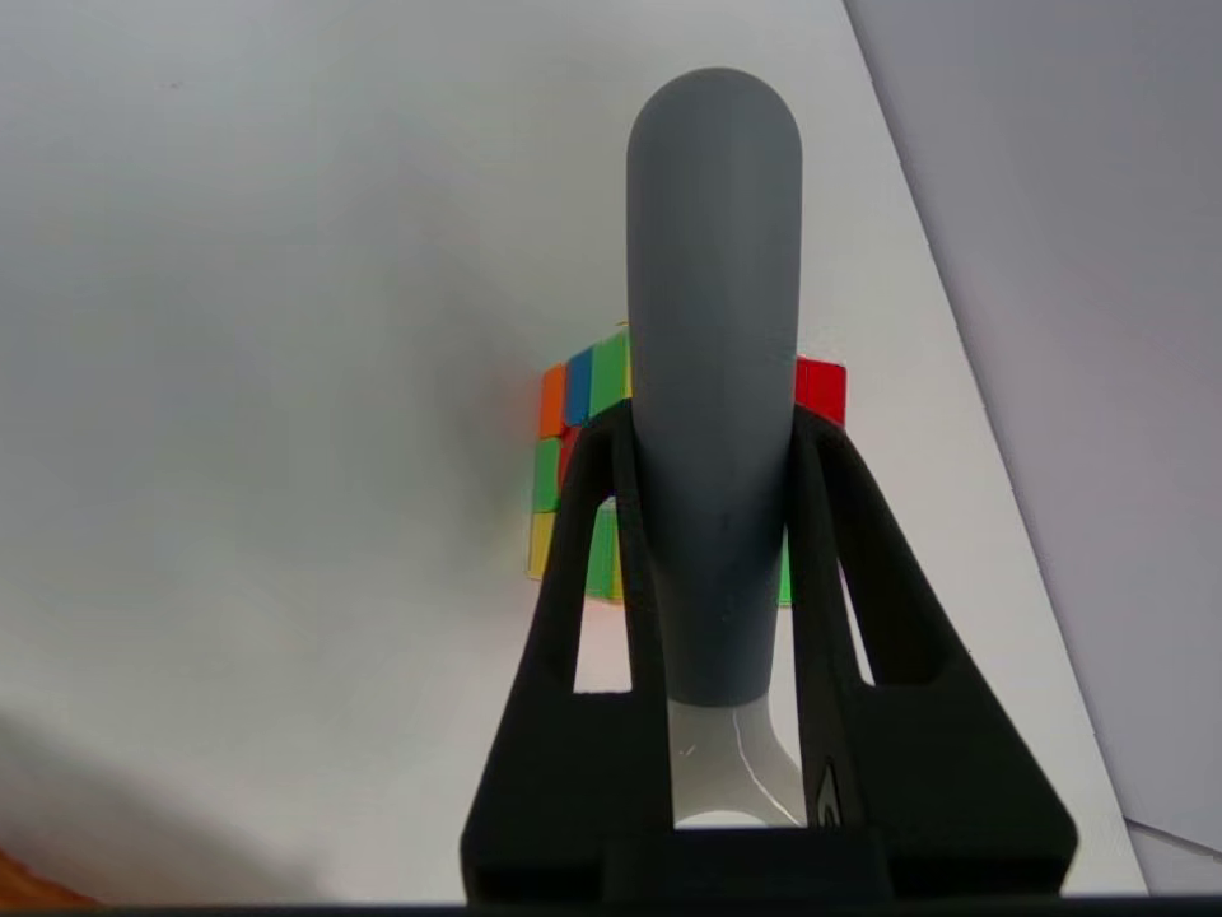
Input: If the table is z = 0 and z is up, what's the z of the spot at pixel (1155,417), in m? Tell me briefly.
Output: Its height is 0.062 metres.
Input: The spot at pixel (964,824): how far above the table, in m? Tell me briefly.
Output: Its height is 0.161 metres.
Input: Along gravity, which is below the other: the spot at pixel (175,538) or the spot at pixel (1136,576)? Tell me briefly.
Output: It's the spot at pixel (175,538).
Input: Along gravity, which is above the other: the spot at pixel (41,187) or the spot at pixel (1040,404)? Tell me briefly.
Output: The spot at pixel (1040,404) is higher.
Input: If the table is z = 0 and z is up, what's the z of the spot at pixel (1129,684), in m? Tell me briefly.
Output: It's 0.026 metres up.
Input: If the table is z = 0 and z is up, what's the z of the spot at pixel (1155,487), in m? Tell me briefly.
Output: It's 0.056 metres up.
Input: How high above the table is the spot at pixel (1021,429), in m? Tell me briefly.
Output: It's 0.016 metres up.
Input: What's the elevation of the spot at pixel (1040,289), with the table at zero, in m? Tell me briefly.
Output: It's 0.039 metres up.
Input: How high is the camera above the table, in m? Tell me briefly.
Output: The camera is at 0.211 metres.
